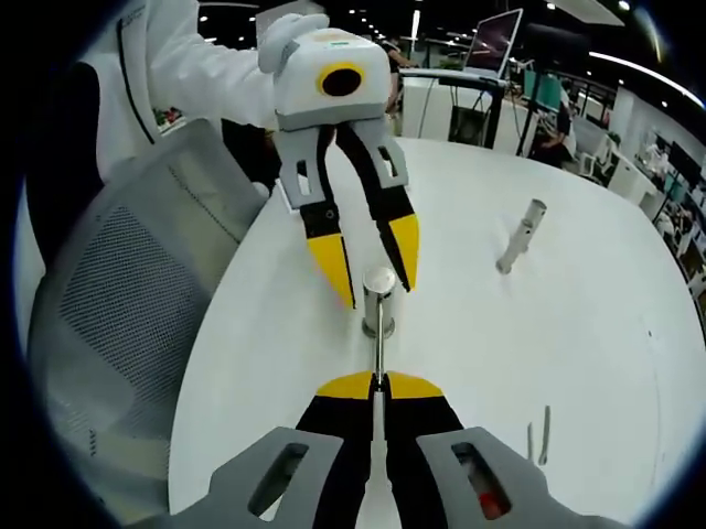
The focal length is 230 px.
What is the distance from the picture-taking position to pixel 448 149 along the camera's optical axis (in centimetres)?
42.7

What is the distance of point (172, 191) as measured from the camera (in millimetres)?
188

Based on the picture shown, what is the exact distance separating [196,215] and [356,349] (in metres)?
0.24

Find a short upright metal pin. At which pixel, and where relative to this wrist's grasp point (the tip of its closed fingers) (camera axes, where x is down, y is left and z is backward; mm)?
(378, 283), offset (-54, -3, -7)

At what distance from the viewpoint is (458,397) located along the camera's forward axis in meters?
0.14

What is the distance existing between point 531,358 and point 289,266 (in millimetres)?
246

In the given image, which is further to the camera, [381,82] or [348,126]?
[348,126]

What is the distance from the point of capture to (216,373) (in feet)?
0.51

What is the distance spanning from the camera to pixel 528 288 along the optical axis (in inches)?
8.00

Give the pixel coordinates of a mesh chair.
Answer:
[109, 320]

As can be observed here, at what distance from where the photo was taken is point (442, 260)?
230 millimetres

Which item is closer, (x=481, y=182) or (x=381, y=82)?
(x=381, y=82)

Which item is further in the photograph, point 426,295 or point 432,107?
point 432,107

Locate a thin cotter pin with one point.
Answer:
[378, 343]

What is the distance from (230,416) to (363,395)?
0.434 ft

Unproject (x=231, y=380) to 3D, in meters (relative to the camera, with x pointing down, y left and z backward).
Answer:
(0.091, 0.111, -0.152)

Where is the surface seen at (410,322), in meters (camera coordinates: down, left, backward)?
(0.043, -0.036, -0.187)

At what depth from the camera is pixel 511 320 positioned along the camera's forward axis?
0.18 m

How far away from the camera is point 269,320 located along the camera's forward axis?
0.19 meters

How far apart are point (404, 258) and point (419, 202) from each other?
175 mm
